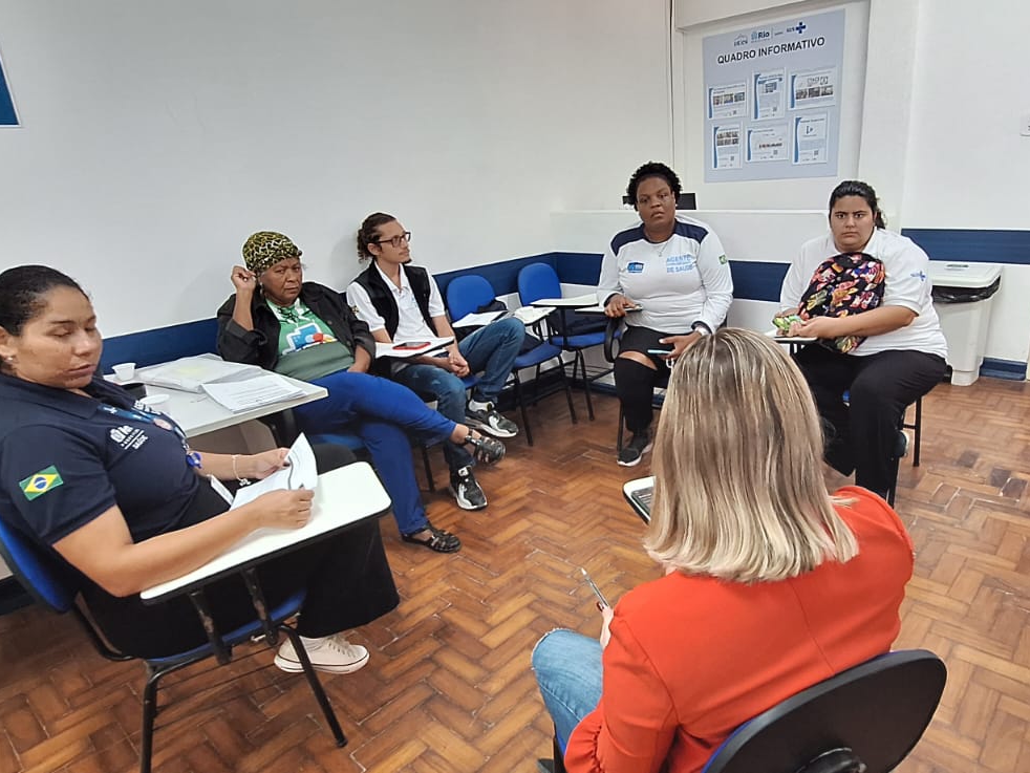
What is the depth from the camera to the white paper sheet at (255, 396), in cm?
224.6
